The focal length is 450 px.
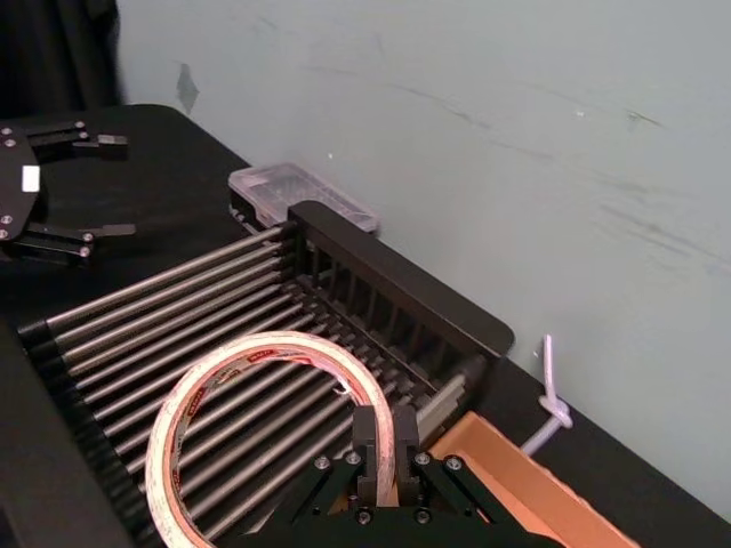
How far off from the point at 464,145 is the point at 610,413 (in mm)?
243

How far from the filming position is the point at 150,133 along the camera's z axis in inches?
26.18

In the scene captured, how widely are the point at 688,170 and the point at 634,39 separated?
0.082 m

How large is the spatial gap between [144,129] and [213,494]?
595mm

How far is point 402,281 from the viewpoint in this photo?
0.326 meters

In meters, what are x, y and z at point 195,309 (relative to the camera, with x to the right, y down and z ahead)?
(-0.137, 0.023, 0.357)

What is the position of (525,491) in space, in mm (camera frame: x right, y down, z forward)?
(103, 138, 291)

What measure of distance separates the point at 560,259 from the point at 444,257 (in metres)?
0.113

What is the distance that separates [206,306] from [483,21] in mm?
299

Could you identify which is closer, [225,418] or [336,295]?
[225,418]

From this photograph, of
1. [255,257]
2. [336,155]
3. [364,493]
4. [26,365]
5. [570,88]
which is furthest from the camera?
[336,155]

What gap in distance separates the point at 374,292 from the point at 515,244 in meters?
0.122

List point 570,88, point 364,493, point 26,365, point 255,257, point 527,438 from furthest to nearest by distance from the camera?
1. point 255,257
2. point 527,438
3. point 570,88
4. point 26,365
5. point 364,493

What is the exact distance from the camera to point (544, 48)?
293 mm

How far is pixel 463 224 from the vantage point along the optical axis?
39.5 cm

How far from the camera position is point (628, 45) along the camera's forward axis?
258mm

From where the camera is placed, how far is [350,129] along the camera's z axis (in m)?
0.461

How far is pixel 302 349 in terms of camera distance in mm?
190

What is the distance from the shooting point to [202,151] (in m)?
0.639

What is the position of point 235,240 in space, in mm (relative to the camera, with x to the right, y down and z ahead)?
(-142, -43, 483)

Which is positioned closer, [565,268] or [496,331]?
[496,331]

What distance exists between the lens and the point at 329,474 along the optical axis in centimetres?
14.9
